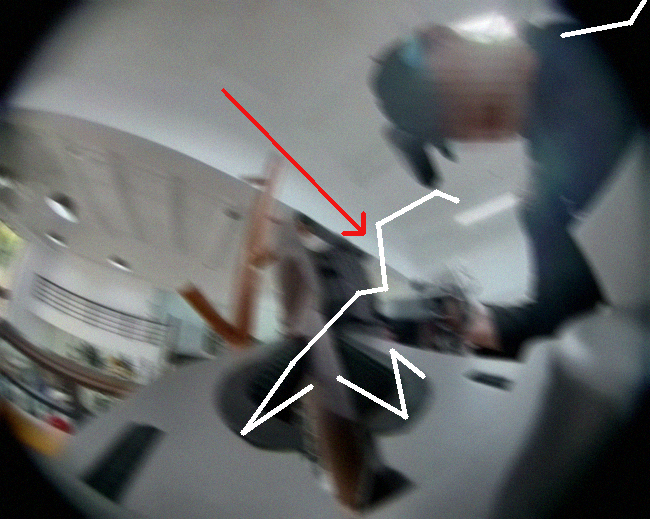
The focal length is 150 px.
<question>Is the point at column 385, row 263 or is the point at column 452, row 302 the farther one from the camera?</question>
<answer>The point at column 385, row 263</answer>
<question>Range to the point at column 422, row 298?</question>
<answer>Approx. 14.9 cm</answer>
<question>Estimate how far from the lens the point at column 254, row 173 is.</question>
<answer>Approx. 91.2 cm</answer>
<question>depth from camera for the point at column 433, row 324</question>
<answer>Approx. 14.9 cm</answer>
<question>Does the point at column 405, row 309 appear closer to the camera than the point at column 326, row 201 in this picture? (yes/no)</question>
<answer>Yes</answer>
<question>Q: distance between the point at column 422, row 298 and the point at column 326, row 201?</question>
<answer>Approx. 133.3 cm</answer>
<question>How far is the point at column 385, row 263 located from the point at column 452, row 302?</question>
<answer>Approx. 187.7 cm</answer>
